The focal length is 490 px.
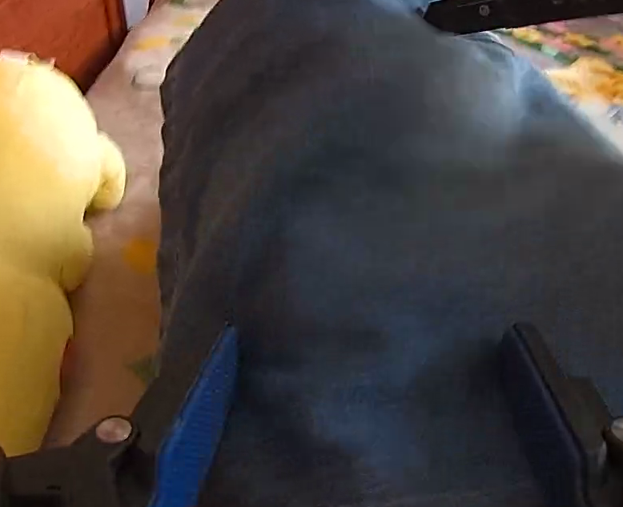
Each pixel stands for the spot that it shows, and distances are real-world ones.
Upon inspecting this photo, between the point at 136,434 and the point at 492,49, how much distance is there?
196 millimetres

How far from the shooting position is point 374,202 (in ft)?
0.475

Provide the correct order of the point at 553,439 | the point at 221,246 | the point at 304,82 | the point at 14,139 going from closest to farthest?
1. the point at 553,439
2. the point at 221,246
3. the point at 304,82
4. the point at 14,139

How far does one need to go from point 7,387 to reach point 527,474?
0.347 m

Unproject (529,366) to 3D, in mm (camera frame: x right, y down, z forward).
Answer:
(45, 25, 95)

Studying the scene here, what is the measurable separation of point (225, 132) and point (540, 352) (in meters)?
0.134

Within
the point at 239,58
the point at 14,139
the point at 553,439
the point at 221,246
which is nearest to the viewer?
the point at 553,439

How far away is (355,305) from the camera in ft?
0.410

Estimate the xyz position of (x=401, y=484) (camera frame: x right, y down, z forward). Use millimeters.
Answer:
(18, 49, 95)

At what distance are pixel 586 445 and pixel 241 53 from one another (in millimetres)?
180

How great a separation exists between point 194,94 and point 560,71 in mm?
902

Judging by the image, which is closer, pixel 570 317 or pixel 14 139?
pixel 570 317

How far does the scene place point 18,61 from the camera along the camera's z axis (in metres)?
0.372

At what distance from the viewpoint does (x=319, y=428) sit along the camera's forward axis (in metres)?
0.107

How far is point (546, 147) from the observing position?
15.9cm

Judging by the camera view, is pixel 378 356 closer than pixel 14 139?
Yes

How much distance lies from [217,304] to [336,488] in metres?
0.060

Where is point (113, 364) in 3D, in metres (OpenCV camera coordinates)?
(-0.168, 0.095, 0.386)

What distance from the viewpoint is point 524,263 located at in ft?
0.423

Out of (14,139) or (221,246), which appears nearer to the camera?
(221,246)

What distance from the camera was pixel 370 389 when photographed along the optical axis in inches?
4.42

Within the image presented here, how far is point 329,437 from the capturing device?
0.344 ft

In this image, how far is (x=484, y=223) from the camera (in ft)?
0.455
